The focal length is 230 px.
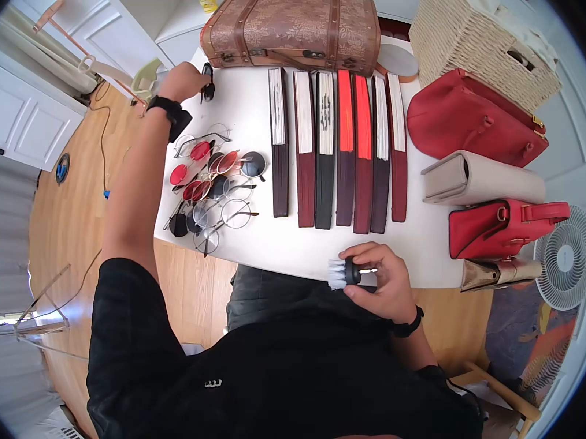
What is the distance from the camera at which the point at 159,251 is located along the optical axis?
3.603ft

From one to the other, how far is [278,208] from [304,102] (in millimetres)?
213

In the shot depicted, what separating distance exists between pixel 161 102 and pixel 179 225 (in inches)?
9.33

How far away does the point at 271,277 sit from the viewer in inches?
19.68

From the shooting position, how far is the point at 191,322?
1.063 meters

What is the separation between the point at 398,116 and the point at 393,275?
0.994 ft

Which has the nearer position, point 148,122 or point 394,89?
point 148,122

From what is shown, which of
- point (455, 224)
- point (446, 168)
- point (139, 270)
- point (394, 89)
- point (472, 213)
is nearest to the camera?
point (139, 270)

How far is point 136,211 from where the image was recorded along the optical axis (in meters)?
0.265

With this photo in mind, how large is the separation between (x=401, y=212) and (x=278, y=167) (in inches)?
9.19

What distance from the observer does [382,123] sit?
0.378 metres

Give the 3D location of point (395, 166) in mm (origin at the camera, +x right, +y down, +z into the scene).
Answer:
(189, -96, 376)

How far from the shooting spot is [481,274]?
29.7cm

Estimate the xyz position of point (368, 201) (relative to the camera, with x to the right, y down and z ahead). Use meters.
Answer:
(0.131, -0.031, 0.374)

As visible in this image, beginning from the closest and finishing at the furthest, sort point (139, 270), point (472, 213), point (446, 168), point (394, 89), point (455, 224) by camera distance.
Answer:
point (139, 270), point (446, 168), point (472, 213), point (455, 224), point (394, 89)

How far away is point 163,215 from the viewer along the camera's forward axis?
41.7 centimetres

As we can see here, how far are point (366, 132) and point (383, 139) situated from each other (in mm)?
34

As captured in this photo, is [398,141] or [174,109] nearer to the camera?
[174,109]

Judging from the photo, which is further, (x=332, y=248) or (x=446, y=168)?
(x=332, y=248)

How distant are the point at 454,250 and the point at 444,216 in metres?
0.069

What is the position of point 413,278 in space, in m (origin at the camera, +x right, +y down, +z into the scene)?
(0.222, 0.108, 0.361)

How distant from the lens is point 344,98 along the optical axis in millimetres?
387

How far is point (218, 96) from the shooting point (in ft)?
1.459
